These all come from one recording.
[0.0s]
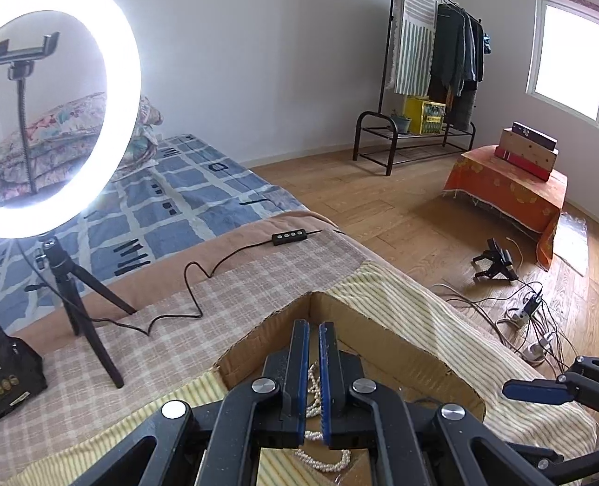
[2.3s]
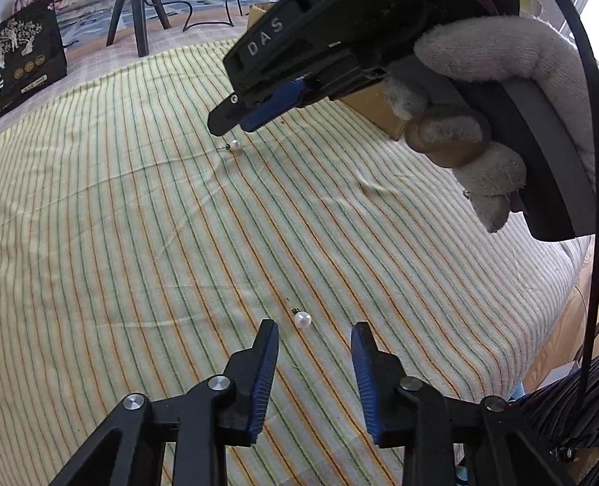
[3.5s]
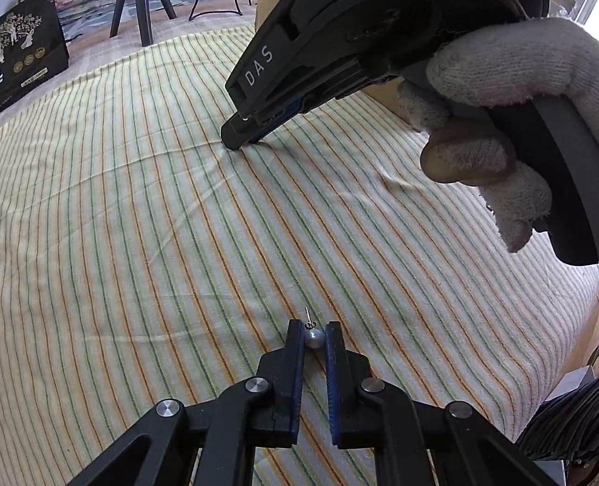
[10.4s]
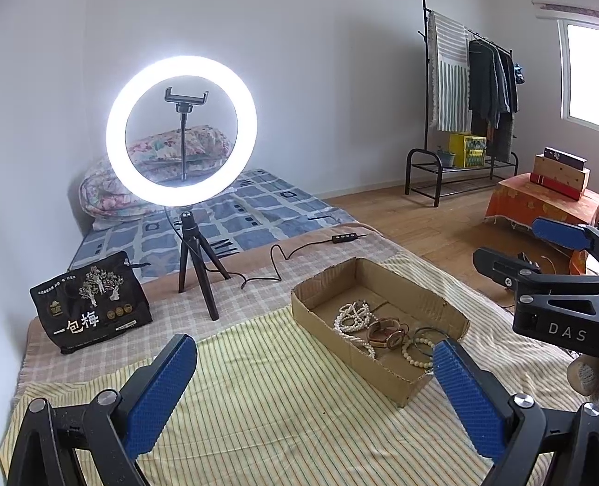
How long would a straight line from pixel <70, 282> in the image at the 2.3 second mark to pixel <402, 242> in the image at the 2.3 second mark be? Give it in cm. About 21.4 centimeters.
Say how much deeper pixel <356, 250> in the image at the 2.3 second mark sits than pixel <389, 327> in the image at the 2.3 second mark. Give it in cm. About 2.3 centimeters.
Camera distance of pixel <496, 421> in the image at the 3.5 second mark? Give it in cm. About 10.1 centimeters.
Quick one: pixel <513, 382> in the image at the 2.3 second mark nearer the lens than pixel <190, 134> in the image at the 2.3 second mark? Yes.
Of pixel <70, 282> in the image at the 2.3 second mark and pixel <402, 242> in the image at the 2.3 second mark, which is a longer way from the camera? Pixel <402, 242> in the image at the 2.3 second mark.
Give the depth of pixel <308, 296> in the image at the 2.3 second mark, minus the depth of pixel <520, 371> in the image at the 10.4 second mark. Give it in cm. -16.5 centimeters.
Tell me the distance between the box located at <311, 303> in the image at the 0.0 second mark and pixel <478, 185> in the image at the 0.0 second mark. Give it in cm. About 144.9 centimeters.
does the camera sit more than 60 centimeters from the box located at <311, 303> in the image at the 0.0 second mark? No.
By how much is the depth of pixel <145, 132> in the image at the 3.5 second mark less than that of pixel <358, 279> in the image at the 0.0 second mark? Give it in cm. 28.9 centimeters.
